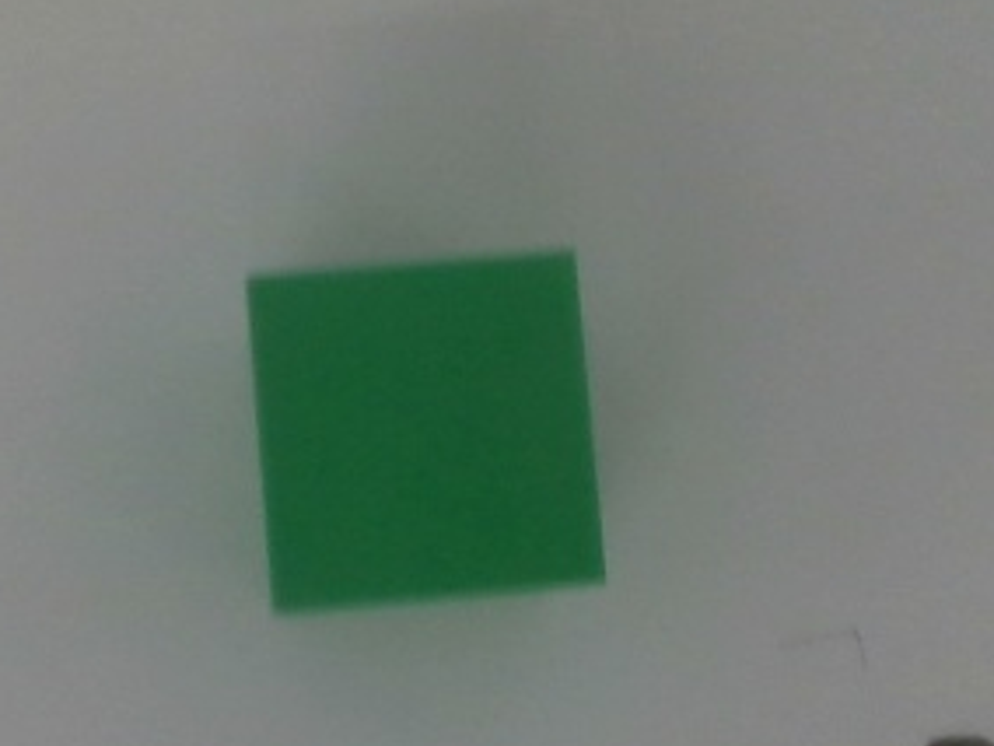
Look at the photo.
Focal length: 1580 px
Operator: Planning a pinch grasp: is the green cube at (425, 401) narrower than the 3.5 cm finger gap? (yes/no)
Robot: No
